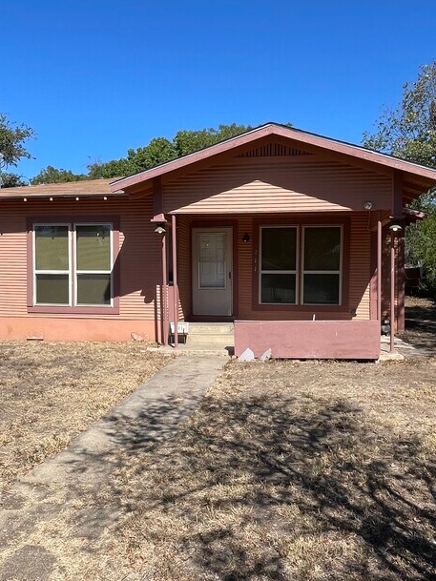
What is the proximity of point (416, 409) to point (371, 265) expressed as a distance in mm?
5495

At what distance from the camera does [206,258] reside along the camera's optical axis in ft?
38.5

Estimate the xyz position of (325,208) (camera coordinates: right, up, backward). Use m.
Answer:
(1.77, 1.34, -9.14)

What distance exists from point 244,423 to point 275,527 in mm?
2161

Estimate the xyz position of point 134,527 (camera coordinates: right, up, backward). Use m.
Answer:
(-0.51, -1.46, -3.34)

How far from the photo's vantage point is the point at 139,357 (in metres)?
9.20

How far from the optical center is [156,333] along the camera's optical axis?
1069 centimetres

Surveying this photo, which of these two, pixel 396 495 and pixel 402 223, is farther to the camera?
pixel 402 223

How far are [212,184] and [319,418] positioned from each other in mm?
4992

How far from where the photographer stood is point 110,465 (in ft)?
14.4

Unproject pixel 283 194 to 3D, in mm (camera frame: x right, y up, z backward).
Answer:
(1083, 1584, -9176)

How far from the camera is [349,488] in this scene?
388cm

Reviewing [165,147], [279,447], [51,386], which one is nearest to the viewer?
[279,447]

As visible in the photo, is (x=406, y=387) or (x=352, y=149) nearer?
(x=406, y=387)

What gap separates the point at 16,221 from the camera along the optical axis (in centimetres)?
1118

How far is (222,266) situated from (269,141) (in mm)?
3230

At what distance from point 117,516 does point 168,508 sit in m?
0.34

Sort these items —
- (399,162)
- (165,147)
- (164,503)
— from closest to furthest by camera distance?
(164,503), (399,162), (165,147)

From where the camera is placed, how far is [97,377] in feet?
25.1

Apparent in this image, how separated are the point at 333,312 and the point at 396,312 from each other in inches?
69.4

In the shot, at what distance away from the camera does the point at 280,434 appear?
5111 mm

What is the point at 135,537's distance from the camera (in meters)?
3.21

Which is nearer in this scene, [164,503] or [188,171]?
[164,503]
